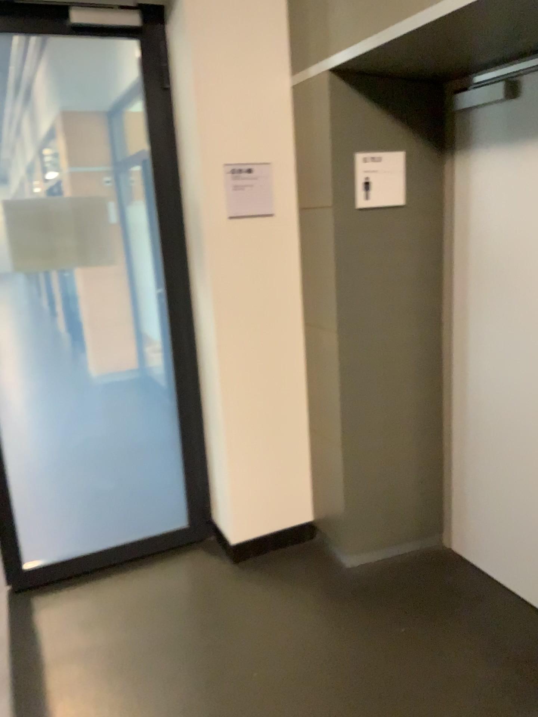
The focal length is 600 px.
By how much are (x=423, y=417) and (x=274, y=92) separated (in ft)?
5.06

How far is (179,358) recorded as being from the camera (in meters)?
2.85

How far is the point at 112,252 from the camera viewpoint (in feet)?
8.65

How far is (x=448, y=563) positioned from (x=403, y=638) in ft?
1.90

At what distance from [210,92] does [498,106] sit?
1112mm

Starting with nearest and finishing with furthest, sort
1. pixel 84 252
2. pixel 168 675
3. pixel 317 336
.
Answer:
pixel 168 675 → pixel 84 252 → pixel 317 336

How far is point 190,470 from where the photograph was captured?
295 centimetres

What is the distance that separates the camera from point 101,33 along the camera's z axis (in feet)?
8.05

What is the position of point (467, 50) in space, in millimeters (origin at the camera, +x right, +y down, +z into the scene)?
(659, -989, 1983)

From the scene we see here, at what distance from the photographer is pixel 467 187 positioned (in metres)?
2.39

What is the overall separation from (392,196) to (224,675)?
1.91 m

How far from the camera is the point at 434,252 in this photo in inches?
101

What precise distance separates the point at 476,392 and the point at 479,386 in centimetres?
3

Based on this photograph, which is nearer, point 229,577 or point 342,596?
point 342,596

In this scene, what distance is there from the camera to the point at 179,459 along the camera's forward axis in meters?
2.91

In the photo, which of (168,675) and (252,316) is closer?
(168,675)

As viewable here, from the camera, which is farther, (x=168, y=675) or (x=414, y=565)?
(x=414, y=565)

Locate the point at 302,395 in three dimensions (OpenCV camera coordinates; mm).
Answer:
(164, 208, 2828)

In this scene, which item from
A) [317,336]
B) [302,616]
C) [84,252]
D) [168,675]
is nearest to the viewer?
[168,675]

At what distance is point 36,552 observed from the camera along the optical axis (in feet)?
10.0

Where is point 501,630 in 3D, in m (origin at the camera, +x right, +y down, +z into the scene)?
(0.87, 1.05, 2.25)

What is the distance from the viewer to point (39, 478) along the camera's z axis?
294cm

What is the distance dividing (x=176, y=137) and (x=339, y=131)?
753mm
